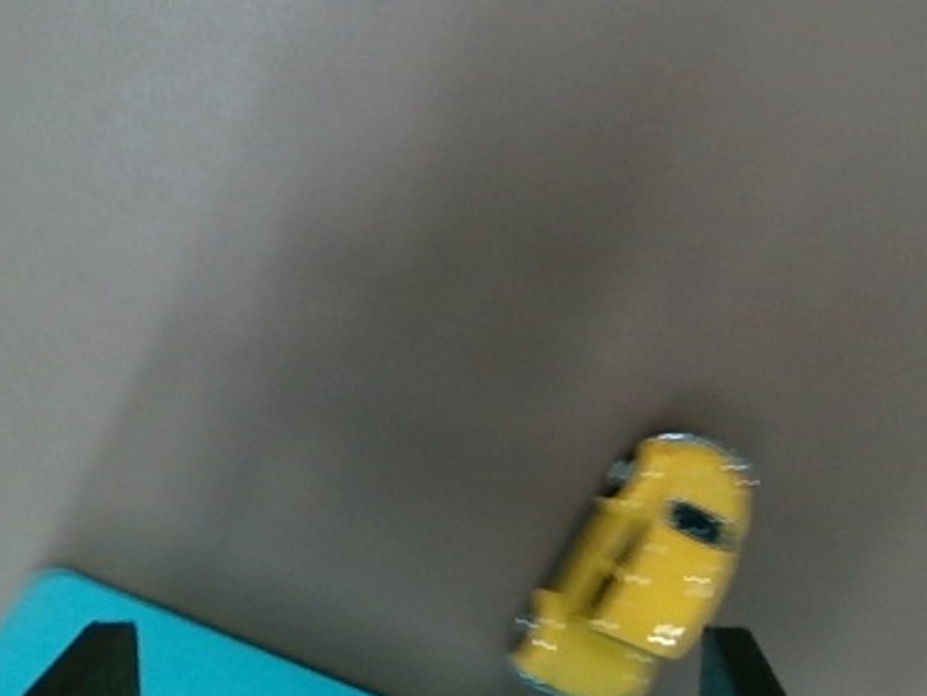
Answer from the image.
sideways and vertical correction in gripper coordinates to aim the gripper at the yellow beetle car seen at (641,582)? Shift 5.6 centimeters right and 3.5 centimeters down.
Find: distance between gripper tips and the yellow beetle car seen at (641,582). Around 13.0 centimeters, I'd say.
